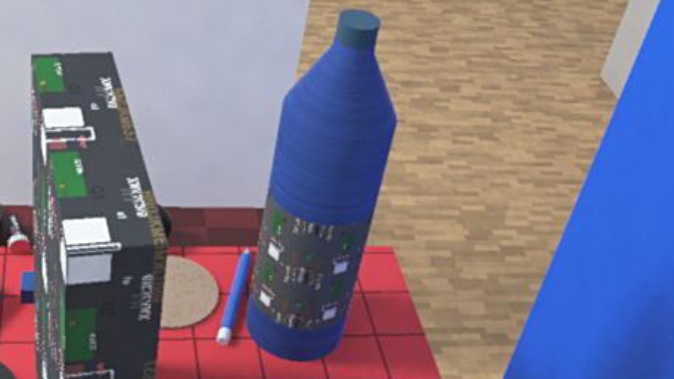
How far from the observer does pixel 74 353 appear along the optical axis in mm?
527

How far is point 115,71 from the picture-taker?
2.021ft

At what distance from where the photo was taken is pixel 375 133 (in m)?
0.722

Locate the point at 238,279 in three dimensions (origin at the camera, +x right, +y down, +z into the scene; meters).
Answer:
(-0.092, 0.083, 0.905)

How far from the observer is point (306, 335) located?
834 mm

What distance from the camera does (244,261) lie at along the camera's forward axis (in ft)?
3.037

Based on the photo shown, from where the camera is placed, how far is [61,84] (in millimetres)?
594

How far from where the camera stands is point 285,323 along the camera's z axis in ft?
2.715

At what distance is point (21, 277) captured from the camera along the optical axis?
87.0 centimetres

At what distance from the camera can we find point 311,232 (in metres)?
0.765

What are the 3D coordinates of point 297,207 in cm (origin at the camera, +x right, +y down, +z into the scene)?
(-3.1, 1.4, 75.6)

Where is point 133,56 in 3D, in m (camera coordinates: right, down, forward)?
(-0.252, -0.165, 1.202)
